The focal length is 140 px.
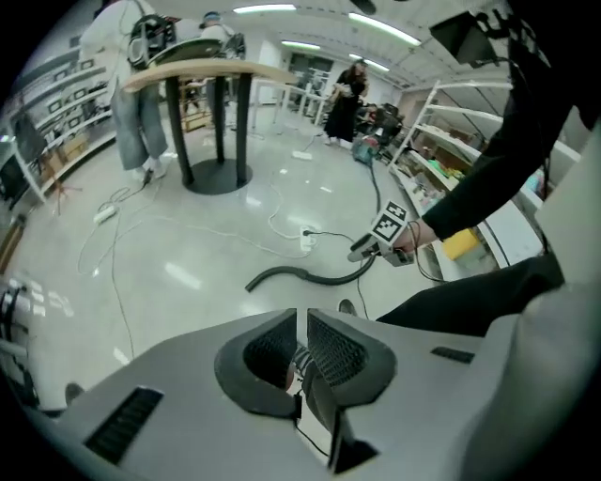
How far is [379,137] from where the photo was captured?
2440 millimetres

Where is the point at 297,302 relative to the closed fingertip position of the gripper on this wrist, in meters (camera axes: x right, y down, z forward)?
(-0.029, 0.243, 0.517)

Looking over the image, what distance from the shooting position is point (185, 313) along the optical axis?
457 mm

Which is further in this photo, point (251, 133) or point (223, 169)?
point (251, 133)

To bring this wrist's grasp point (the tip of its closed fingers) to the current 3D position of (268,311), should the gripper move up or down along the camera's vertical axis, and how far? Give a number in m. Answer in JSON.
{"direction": "down", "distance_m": 0.265}

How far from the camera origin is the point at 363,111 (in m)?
2.789

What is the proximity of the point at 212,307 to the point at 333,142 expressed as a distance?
326.4 centimetres

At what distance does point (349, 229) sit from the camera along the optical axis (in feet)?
3.374

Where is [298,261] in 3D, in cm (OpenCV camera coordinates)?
(-1.9, 12.6, 75.6)

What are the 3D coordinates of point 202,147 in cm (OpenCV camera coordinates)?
(-114.3, -105.3, 127.2)

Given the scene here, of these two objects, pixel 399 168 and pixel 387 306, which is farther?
pixel 399 168

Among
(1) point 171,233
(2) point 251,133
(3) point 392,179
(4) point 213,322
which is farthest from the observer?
(3) point 392,179

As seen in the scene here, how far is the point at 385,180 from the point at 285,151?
165.4 centimetres

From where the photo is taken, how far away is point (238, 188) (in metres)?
0.971

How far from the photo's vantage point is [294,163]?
1.450 metres

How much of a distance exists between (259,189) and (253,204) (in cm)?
18.5

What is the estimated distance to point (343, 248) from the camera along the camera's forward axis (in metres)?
0.900

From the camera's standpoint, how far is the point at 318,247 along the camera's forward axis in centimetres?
85.1

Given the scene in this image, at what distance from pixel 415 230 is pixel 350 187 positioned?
1340 millimetres

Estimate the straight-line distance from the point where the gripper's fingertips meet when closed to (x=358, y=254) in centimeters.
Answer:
32.4

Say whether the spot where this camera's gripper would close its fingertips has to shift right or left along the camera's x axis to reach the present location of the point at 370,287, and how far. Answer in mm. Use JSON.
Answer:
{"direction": "right", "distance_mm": 405}

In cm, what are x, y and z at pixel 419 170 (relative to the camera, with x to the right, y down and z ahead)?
(219.5, -126.9, 205.8)

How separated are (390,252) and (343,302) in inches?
18.04

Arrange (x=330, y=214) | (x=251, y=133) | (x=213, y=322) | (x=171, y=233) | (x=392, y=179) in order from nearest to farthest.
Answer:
(x=213, y=322), (x=171, y=233), (x=330, y=214), (x=251, y=133), (x=392, y=179)

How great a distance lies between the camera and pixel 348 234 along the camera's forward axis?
99.6cm

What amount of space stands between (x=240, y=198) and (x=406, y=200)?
226.0 cm

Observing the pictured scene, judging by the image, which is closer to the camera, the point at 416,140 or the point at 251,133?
the point at 251,133
